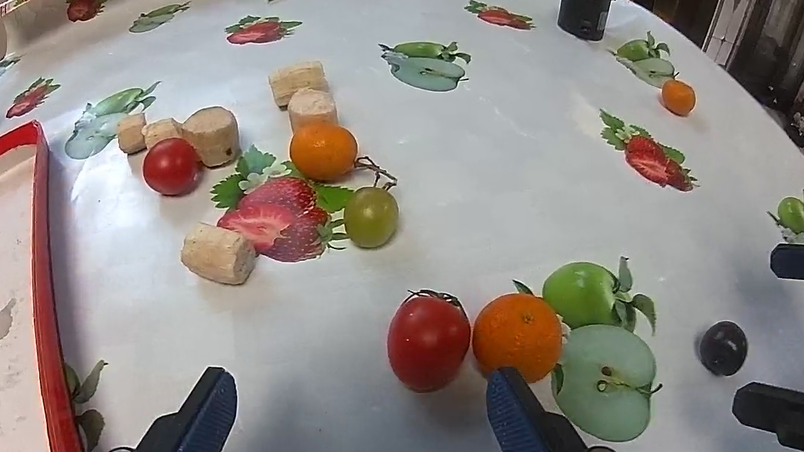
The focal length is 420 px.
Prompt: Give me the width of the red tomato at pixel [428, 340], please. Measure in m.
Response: The red tomato at pixel [428, 340]: about 0.030 metres.

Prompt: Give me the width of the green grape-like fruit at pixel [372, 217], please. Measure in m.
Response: The green grape-like fruit at pixel [372, 217]: about 0.026 metres.

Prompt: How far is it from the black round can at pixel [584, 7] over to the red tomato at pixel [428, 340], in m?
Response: About 0.436 metres apart.

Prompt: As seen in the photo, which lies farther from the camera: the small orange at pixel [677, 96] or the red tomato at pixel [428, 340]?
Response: Looks like the small orange.

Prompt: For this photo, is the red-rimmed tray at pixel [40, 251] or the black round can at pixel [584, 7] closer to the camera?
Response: The red-rimmed tray is the nearer one.

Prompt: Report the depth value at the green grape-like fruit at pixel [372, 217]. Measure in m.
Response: That's 0.192 metres.

